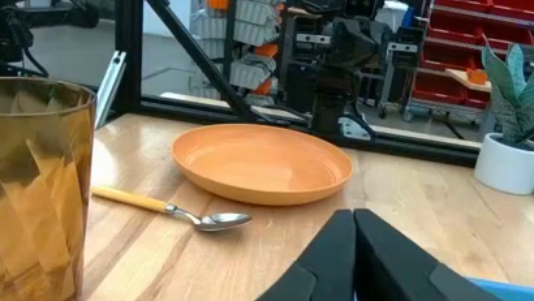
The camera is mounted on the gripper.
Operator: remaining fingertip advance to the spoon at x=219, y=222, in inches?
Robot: 10.7 in.
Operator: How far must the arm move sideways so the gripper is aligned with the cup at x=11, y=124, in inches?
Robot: 6.8 in to the left.
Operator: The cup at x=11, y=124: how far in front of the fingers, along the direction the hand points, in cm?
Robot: 12.3 cm.
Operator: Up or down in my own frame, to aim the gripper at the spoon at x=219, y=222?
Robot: Down.
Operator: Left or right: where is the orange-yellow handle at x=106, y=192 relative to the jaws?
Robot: Left.
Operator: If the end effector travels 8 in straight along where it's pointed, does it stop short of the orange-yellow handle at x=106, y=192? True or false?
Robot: True.
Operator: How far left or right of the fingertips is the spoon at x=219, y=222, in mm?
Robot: 99 mm to the left.
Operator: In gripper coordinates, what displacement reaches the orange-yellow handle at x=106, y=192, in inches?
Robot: 9.0 in to the left, 5.7 in down, 12.4 in forward.
